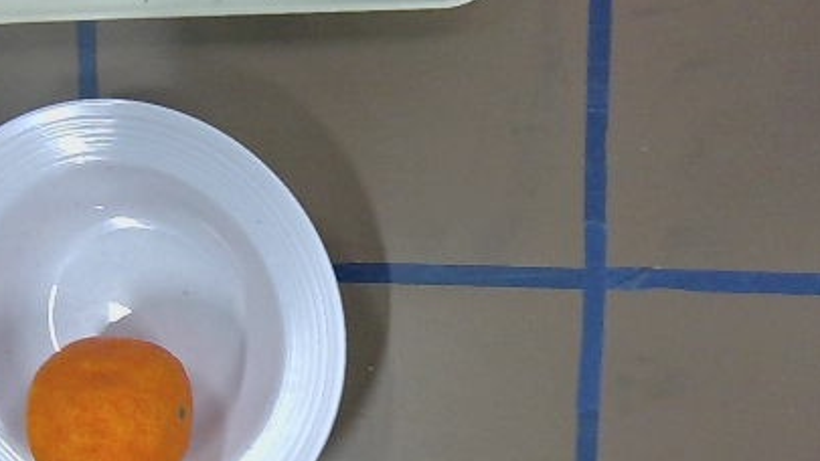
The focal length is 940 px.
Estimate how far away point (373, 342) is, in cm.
45.7
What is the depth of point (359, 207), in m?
0.449
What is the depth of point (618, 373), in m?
0.439
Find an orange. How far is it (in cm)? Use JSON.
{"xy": [110, 403], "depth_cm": 41.4}
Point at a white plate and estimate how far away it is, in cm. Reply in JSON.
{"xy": [96, 215], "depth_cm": 45.9}
